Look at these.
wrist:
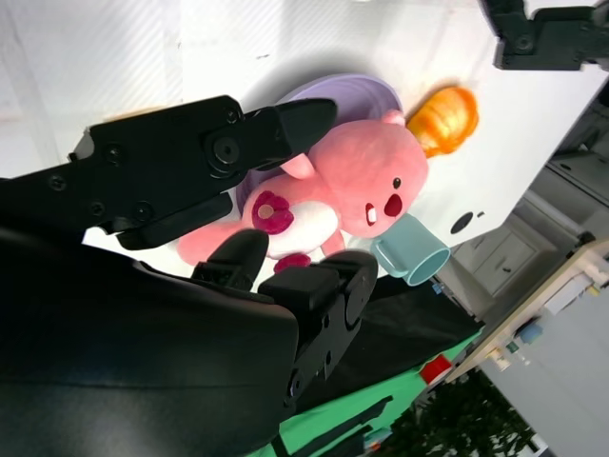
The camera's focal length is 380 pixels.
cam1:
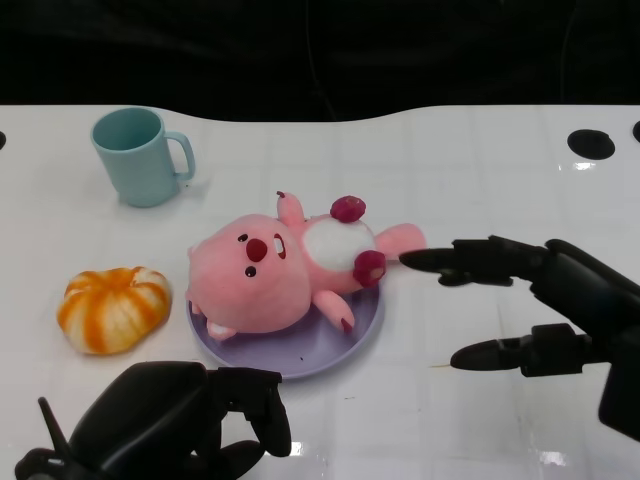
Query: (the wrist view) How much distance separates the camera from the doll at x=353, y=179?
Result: About 31.7 cm.
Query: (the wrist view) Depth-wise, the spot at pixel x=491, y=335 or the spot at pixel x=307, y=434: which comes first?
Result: The spot at pixel x=307, y=434.
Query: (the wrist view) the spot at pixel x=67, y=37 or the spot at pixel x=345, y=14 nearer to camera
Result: The spot at pixel x=67, y=37.
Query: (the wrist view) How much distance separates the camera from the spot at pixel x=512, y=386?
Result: About 243.2 cm.
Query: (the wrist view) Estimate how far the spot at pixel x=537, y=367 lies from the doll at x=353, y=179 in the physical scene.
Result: About 254.6 cm.
